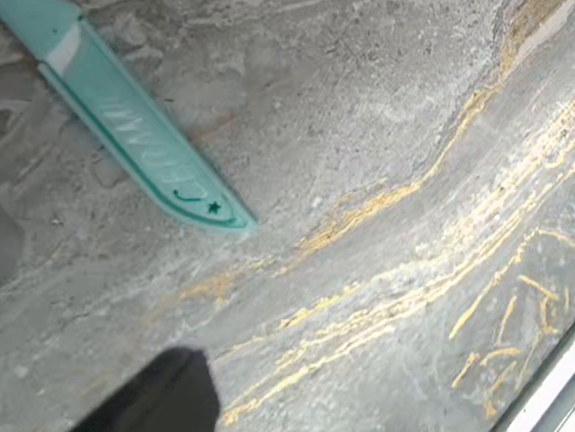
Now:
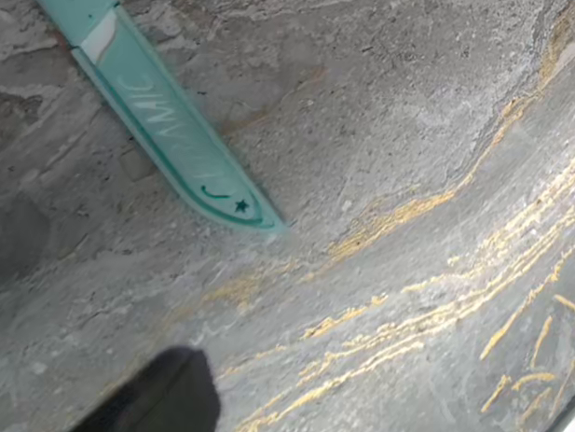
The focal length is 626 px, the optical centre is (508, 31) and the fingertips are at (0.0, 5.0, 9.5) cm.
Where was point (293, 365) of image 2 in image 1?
[270, 354]
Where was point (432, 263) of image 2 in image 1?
[401, 252]
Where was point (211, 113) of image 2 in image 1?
[179, 120]
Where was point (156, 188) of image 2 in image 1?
[128, 193]
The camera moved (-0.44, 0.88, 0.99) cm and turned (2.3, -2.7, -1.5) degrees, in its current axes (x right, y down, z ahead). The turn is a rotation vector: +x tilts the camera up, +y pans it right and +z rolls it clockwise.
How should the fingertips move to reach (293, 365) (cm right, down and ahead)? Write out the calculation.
Match in image 1: (270, 354)
Lens distortion: small
Without the rotation = (270, 354) rotated by (-2.3, 2.7, 1.5) degrees = (290, 375)
Shift in y = 375 - 365 = 10 px
Pixels from centre = 375 - 31 = 344 px
Depth = (focal length * move down - pixels from centre * move ahead) / shift = (626 * 0.88 - 344 * 0.99) / 10 = (550.88 - 340.56) / 10 = 210.32 / 10 = 21.0 cm
Right of the camera: about -7.2 cm
Down from the camera: about 10.5 cm
From the fingertips = (right, down, depth) - fingertips = (-7.2, 10.5, 21.0) - (0.0, 5.0, 9.5) = (-7.2, 5.5, 11.5) cm
Between the fingers? no
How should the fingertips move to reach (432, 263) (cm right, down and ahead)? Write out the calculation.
Match in image 1: (401, 252)
Lens distortion: small
Without the rotation = (401, 252) rotated by (-2.3, 2.7, 1.5) degrees = (424, 276)
Shift in y = 276 - 263 = 13 px
Pixels from centre = 276 - 31 = 245 px
Depth = (focal length * move down - pixels from centre * move ahead) / shift = (626 * 0.88 - 245 * 0.99) / 13 = (550.88 - 242.55) / 13 = 308.33 / 13 = 23.7 cm
Right of the camera: about -2.8 cm
Down from the camera: about 8.2 cm
From the fingertips = (right, down, depth) - fingertips = (-2.8, 8.2, 23.7) - (0.0, 5.0, 9.5) = (-2.8, 3.2, 14.2) cm
Between the fingers? no
